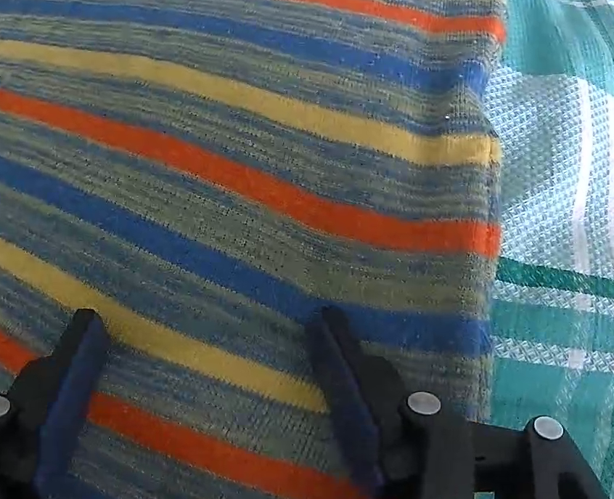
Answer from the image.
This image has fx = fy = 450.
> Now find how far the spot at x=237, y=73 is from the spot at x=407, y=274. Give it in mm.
81 mm
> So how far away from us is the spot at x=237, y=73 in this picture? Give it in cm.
13.4 cm
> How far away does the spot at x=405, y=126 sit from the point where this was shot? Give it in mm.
128 mm
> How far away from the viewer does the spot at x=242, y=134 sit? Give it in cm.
12.5 cm
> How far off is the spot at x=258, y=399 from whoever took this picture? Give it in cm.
9.9 cm
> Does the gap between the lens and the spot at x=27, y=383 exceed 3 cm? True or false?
True
